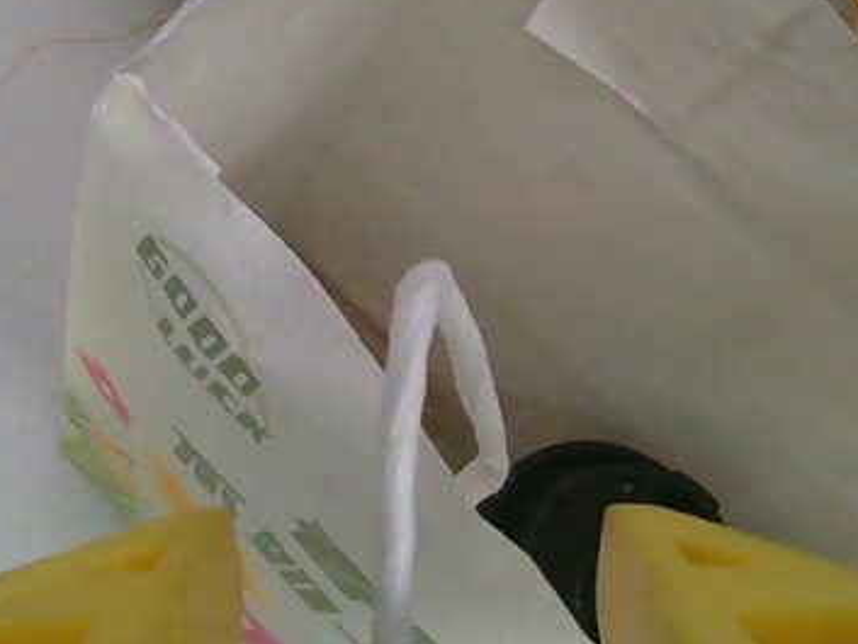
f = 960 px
<question>Need to align with the paper bag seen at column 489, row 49: what's my horizontal and vertical correction? In mm, please. Leave out the unit. Positive means left and up.</question>
<answer>(-19, 4)</answer>
<question>Work out how far the paper bag is from the camera's viewpoint. In mm, please. Leave out the unit.</question>
<answer>234</answer>
